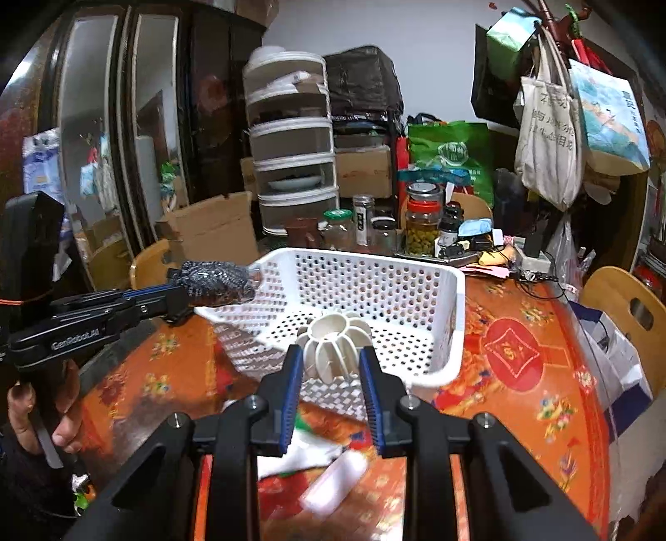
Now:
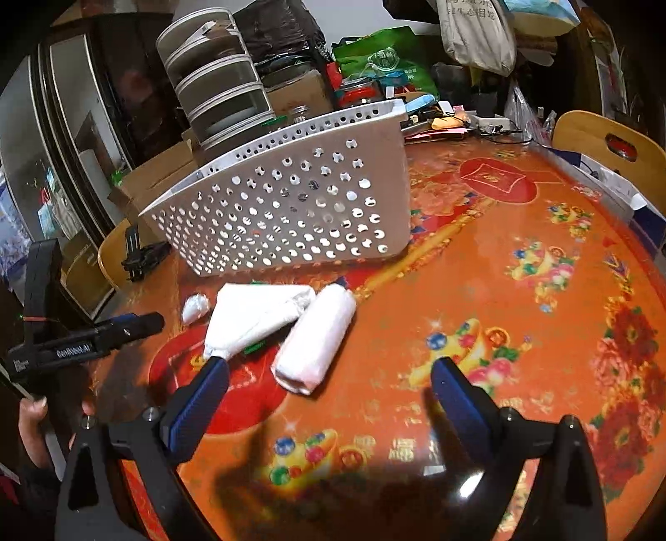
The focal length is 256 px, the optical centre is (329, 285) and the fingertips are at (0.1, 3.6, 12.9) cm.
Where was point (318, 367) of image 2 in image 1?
[333, 507]
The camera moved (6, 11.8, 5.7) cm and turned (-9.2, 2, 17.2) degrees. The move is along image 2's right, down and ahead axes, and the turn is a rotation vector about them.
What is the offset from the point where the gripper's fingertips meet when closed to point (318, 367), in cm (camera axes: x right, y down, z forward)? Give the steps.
Same point in image 1: (333, 507)
Lens distortion: too large to triangulate
Depth by eye ~ 14.3 cm
Right of the camera ~ -0.7 cm
Down from the camera ~ 4.8 cm
From the fingertips = (right, down, depth) - fingertips = (-0.7, 4.8, 14.3) - (0.1, 3.6, 12.9) = (-0.8, 1.2, 1.4) cm
Is that point where the fingertips would close? maybe
